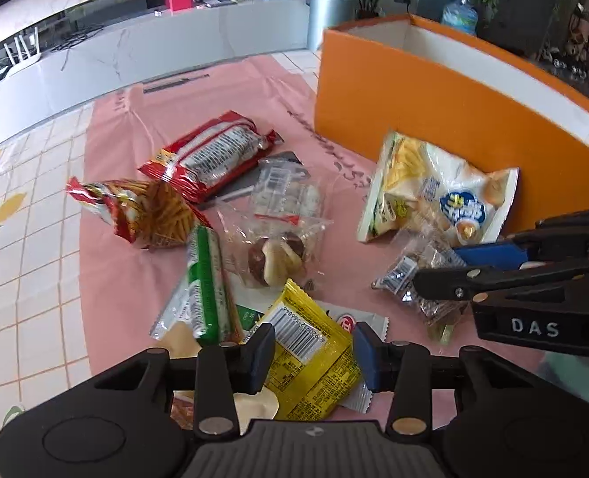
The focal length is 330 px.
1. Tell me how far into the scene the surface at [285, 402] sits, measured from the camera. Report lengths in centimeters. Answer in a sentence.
From the viewpoint of this photo, the surface at [285, 402] is 14.5 cm away.
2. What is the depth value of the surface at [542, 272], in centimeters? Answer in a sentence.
The surface at [542, 272] has a depth from the camera of 10.4 cm.
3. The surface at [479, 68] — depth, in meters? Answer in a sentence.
The surface at [479, 68] is at a depth of 0.345 m.
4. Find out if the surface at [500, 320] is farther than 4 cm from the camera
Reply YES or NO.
YES
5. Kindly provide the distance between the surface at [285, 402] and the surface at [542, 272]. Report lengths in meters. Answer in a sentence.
The real-world distance between the surface at [285, 402] and the surface at [542, 272] is approximately 0.130 m.
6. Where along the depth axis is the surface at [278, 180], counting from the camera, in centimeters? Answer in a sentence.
Relative to the camera, the surface at [278, 180] sits at a depth of 25.9 cm.
